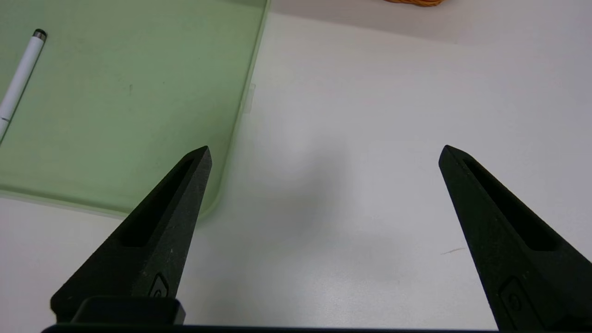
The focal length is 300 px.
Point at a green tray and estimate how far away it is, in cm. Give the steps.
Location: (134, 96)
Opposite edges: (17, 107), (241, 107)
Size in the image = 241 − 17 = 224 px
Actual size ≈ 19.8 cm
Distance from the camera = focal length × actual size / size in the image = 300 × 19.8 / 224 = 26.5 cm
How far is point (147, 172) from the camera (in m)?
0.255
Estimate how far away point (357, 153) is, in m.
0.269
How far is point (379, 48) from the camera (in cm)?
30.2
